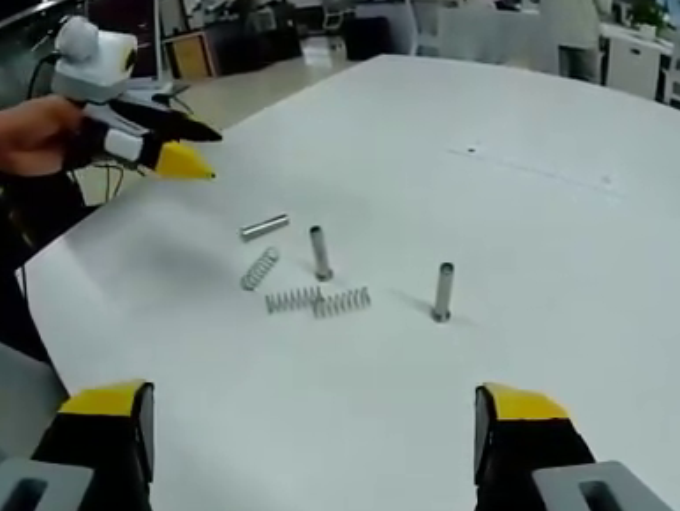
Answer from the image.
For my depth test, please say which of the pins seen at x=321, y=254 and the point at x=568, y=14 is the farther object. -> point at x=568, y=14
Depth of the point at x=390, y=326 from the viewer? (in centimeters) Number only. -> 31.0
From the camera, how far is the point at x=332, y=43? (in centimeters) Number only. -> 460.8
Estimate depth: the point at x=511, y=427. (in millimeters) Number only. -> 73
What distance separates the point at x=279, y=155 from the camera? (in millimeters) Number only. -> 586
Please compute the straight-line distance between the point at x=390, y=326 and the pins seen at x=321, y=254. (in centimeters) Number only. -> 9.1
